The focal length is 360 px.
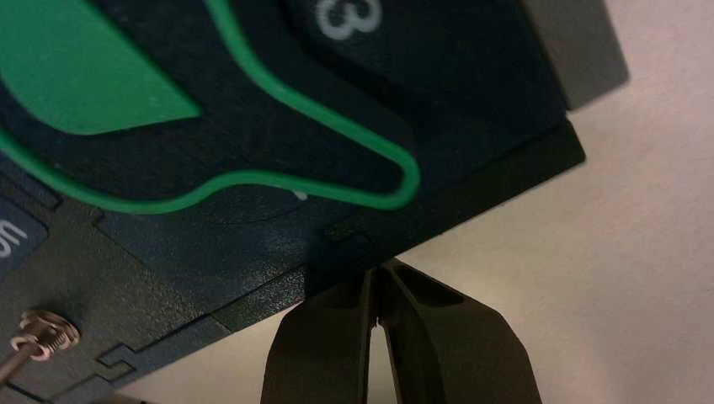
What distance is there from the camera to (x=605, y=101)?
0.143 m

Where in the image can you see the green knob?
(93, 76)

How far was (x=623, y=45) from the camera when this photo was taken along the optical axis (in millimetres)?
132

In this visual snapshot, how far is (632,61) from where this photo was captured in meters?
0.134
